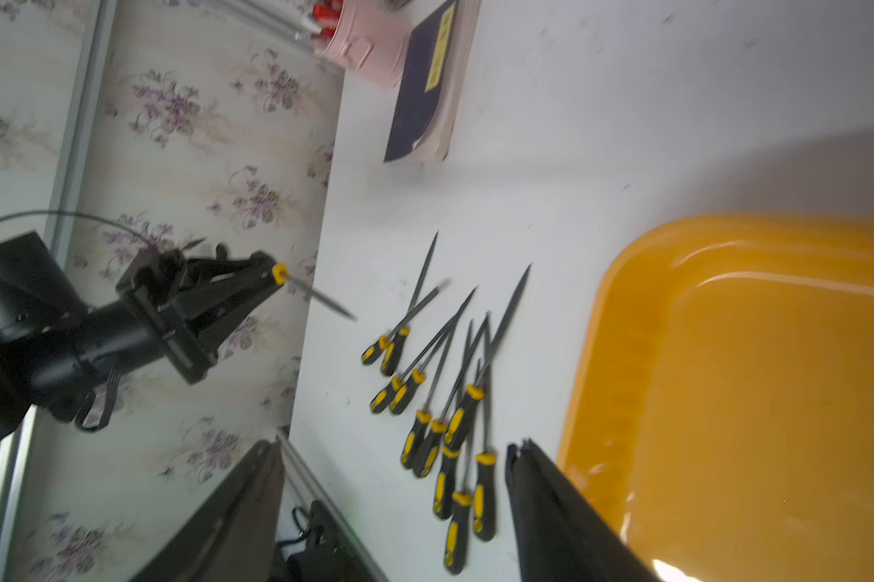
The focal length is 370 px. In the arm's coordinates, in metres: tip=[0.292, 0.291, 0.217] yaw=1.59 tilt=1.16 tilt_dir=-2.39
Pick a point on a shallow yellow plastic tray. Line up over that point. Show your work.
Shallow yellow plastic tray: pixel (736, 444)
Where the gripper would land: (706, 414)
Error right in the image ≈ 0.010 m
Error up in the image ≈ -0.012 m
Image right, in the arm's axes = (cos(yaw), sin(yaw)) = (cos(1.59), sin(1.59)) = (-0.019, 1.000)
Image up, in the arm's axes = (-sin(yaw), cos(yaw)) = (-1.000, -0.019)
Move = error right × image right + error up × image up = 0.010 × (-0.019, 1.000) + (-0.012) × (-1.000, -0.019) = (0.012, 0.010) m
Target = tip + move = (0.292, 0.291) + (0.012, 0.010) = (0.304, 0.301) m
Length of the move = √(0.012² + 0.010²) = 0.016 m
Lined up to begin with (within 0.02 m)? 0.016 < 0.02, so yes
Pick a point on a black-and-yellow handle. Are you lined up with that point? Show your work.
Black-and-yellow handle: pixel (485, 519)
Where the gripper would land: (706, 414)
Error right in the image ≈ -0.160 m
Error up in the image ≈ -0.089 m
Image right, in the arm's axes = (cos(yaw), sin(yaw)) = (cos(1.59), sin(1.59)) = (-0.019, 1.000)
Image up, in the arm's axes = (-sin(yaw), cos(yaw)) = (-1.000, -0.019)
Move = error right × image right + error up × image up = -0.160 × (-0.019, 1.000) + (-0.089) × (-1.000, -0.019) = (0.092, -0.158) m
Target = tip + move = (0.292, 0.291) + (0.092, -0.158) = (0.384, 0.133) m
Length of the move = √(0.092² + (-0.158)²) = 0.183 m
Lined up (within 0.02 m)? 0.183 ≥ 0.02, so no
